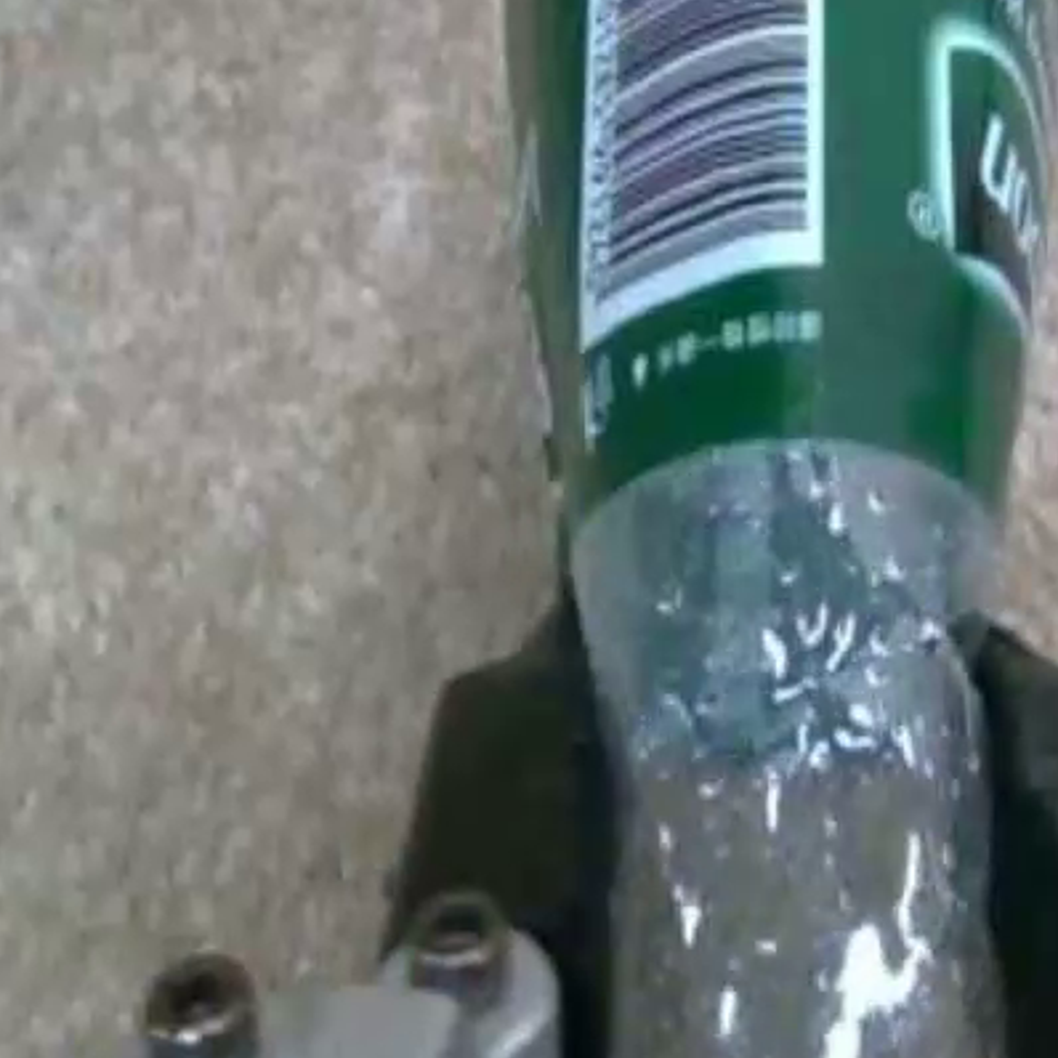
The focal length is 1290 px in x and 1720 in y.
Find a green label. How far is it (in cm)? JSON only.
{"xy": [785, 17], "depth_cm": 10.9}
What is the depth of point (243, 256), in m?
0.175
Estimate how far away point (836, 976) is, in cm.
10.2
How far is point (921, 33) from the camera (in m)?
0.111
